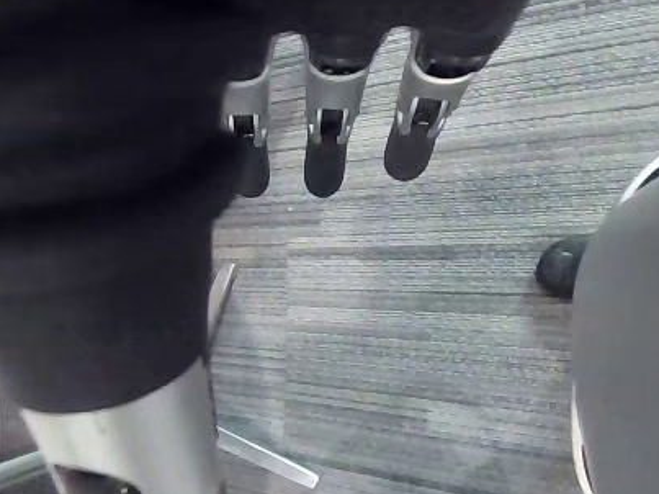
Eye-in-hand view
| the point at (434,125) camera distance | 157 mm. |
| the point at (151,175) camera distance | 51 mm. |
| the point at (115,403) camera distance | 59 mm. |
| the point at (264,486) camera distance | 669 mm. |
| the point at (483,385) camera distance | 595 mm. |
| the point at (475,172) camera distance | 626 mm. |
